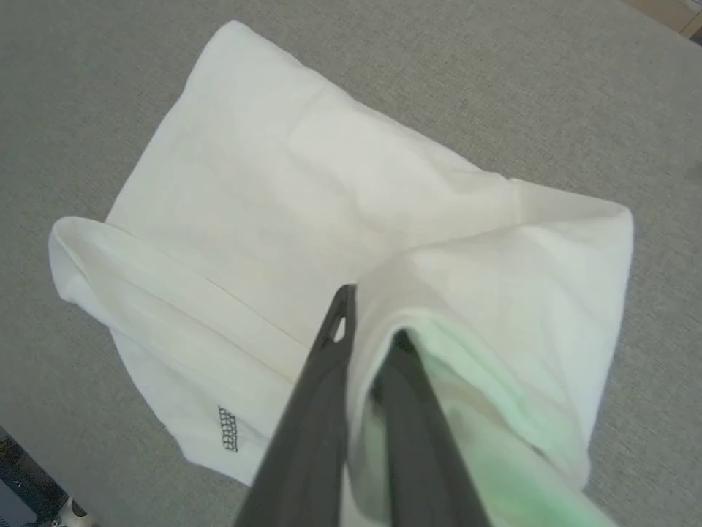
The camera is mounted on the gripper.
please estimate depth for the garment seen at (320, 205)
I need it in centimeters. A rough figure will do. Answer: 20 cm.
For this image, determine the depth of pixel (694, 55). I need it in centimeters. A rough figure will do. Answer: It's roughly 23 cm from the lens.
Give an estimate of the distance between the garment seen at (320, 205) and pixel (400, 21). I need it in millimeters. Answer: 142 mm
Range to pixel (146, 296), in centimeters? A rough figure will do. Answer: 19 cm or so.
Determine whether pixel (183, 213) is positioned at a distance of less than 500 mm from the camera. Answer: yep
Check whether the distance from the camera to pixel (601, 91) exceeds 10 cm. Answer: yep
